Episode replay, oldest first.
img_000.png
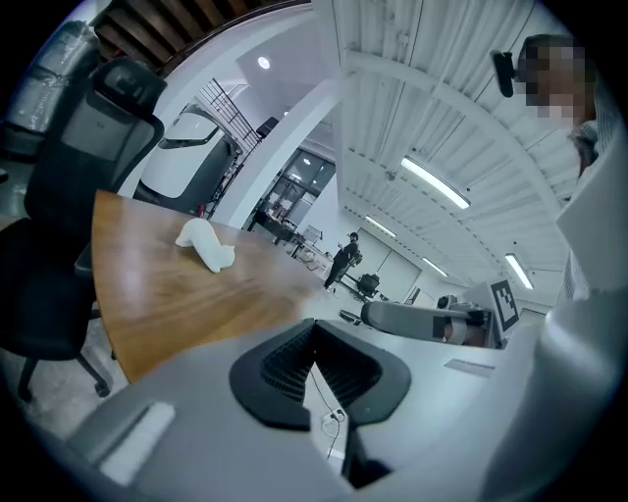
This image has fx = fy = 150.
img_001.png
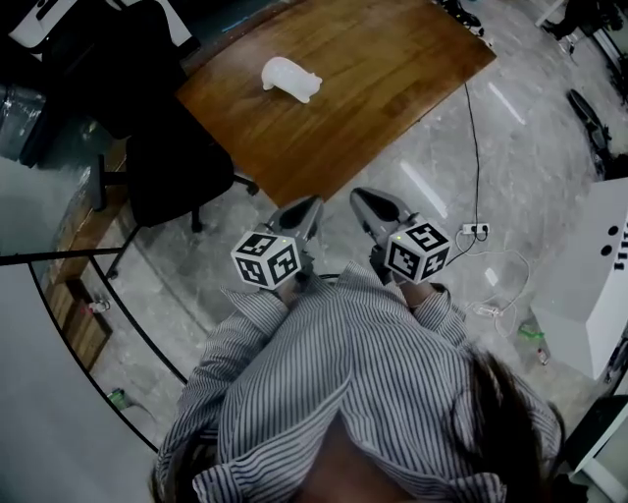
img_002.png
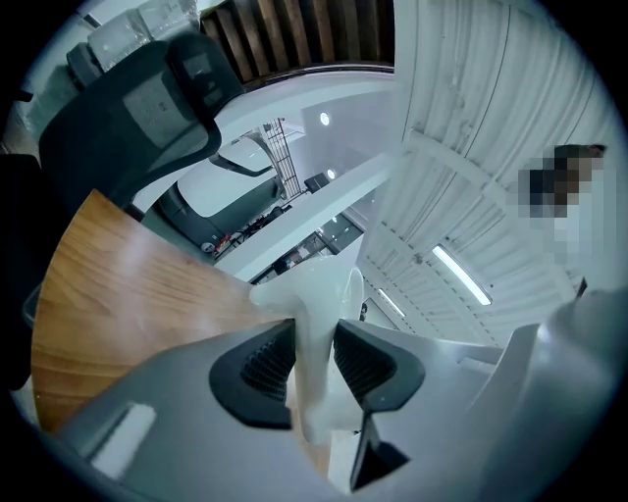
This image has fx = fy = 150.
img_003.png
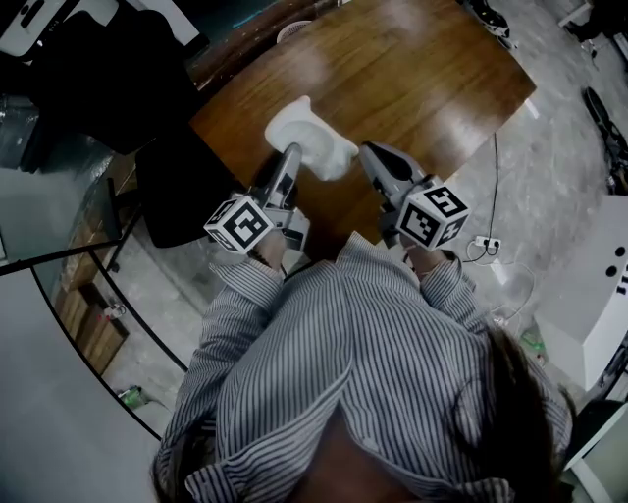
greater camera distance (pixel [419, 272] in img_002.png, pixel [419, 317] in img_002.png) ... pixel [419, 317] in img_002.png
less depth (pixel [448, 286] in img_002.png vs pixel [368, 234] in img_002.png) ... pixel [448, 286] in img_002.png
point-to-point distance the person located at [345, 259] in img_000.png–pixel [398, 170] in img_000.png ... 2.23 m
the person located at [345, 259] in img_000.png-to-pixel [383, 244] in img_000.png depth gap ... 1.43 m
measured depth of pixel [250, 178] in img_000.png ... 1.22 m
